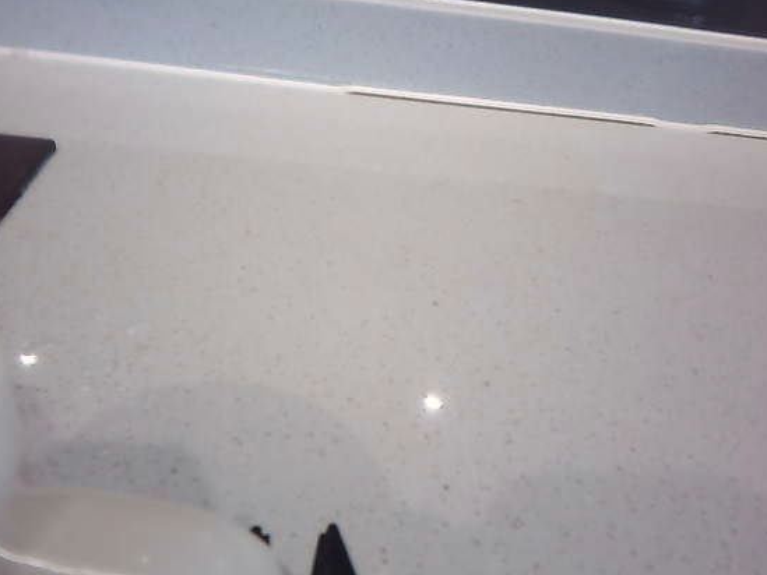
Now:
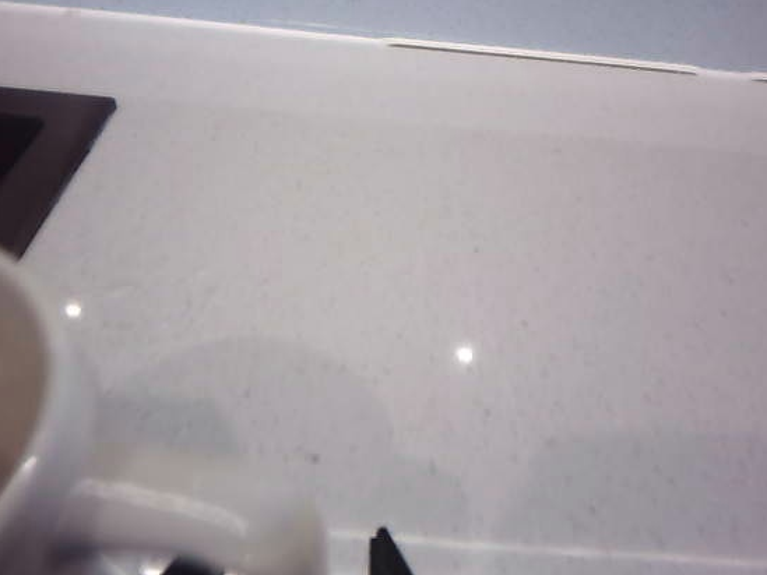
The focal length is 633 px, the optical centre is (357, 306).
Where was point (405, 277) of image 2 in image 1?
[359, 331]
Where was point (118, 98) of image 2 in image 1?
[57, 141]
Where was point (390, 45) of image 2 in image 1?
[348, 93]
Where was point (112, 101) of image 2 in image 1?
[51, 143]
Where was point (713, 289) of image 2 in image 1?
[681, 344]
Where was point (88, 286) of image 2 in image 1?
[7, 340]
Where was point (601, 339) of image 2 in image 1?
[567, 399]
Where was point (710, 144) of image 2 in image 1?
[670, 195]
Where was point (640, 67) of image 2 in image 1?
[599, 119]
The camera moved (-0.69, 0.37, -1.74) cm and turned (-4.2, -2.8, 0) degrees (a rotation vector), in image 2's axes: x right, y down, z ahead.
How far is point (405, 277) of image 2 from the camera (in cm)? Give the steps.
Same point in image 1: (359, 331)
Lens distortion: small
Without the rotation = (359, 331) rotated by (4.2, 2.8, 0) degrees = (390, 285)
Disparity in x = 390 - 405 = -15 px
Pixels from centre = 390 - 357 = 33 px
Depth = (focal length * move right - pixels from centre * move ahead) / disparity = (633 * (-0.69) - 33 * (-1.74)) / (-15) = (-436.77 - (-57.42)) / (-15) = -379.35 / (-15) = 25.3 cm
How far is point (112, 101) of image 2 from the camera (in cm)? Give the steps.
Same point in image 1: (51, 143)
Lens distortion: small
Without the rotation = (51, 143) rotated by (4.2, 2.8, 0) degrees = (82, 97)
Disparity in x = 82 - 112 = -30 px
Pixels from centre = 82 - 357 = -275 px
Depth = (focal length * move right - pixels from centre * move ahead) / disparity = (633 * (-0.69) - (-275) * (-1.74)) / (-30) = (-436.77 - 478.5) / (-30) = -915.27 / (-30) = 30.5 cm
